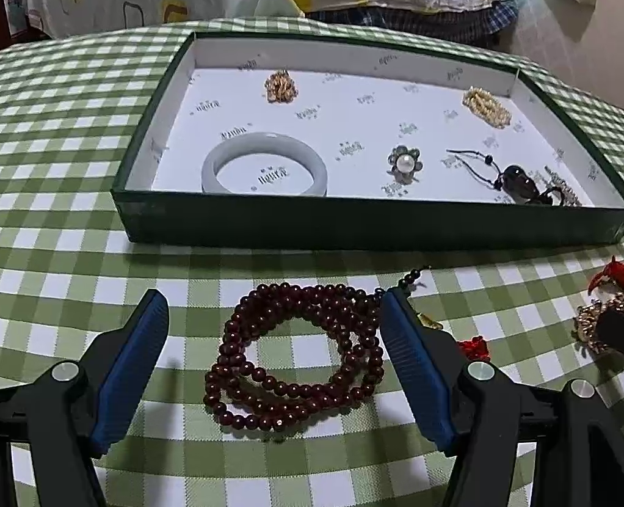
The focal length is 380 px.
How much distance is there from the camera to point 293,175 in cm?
21.1

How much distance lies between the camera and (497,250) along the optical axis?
0.196m

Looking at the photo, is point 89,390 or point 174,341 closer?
point 89,390

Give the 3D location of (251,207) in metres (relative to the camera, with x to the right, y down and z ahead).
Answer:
(-0.025, -0.018, 0.151)

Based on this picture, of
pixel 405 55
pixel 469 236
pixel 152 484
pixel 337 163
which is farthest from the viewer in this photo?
pixel 405 55

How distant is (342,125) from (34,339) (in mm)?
229

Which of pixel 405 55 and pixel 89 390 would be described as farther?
pixel 405 55

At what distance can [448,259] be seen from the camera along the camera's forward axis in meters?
0.188

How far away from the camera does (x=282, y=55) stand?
0.291 m

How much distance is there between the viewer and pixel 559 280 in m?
0.187

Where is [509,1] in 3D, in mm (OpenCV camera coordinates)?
(854, -983, 1132)

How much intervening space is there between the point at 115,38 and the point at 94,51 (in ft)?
0.114

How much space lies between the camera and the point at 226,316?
0.153 meters

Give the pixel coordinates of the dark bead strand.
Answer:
[300, 357]

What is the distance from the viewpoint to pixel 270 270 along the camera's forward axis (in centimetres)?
17.0

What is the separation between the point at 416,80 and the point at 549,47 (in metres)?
1.530

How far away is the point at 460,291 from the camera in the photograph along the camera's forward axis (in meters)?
0.175

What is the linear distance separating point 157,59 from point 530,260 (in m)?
0.351
